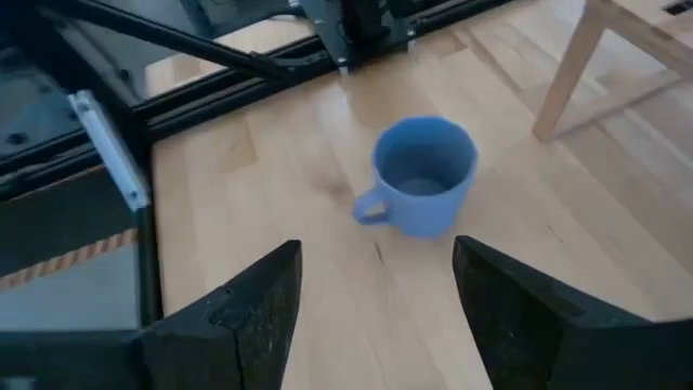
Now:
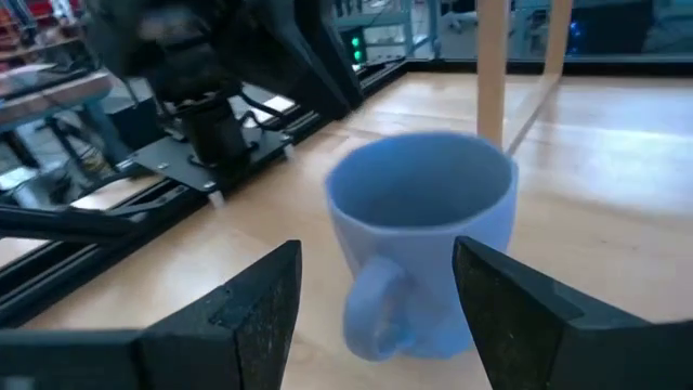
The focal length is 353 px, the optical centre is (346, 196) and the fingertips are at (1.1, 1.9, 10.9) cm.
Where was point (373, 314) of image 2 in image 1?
[363, 208]
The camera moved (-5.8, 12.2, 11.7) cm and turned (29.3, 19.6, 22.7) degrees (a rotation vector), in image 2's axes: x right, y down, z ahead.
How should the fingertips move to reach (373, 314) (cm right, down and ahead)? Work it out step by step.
In image 1: (363, 208)
Lens distortion: small
Without the rotation = (363, 208) rotated by (-29.3, -19.6, -22.7) degrees = (278, 429)
Parallax in y = 429 - 314 = 115 px
Pixels from centre = 429 - 196 = 233 px
Depth = (focal length * move down - pixels from centre * move ahead) / parallax = (353 * 12.2 - 233 * 11.7) / 115 = (4306.6 - 2726.1) / 115 = 1580.5 / 115 = 13.7 cm
Right of the camera = (x - centre x) * depth / focal length = (373 - 346) * 13.7 / 353 = 1.0 cm
Down from the camera = (y - centre y) * depth / focal length = (314 - 196) * 13.7 / 353 = 4.6 cm
From the fingertips = (right, down, depth) - fingertips = (1.0, 4.6, 13.7) - (1.1, 1.9, 10.9) = (-0.1, 2.7, 2.8) cm
If I closed now, would that point be between the fingertips? no
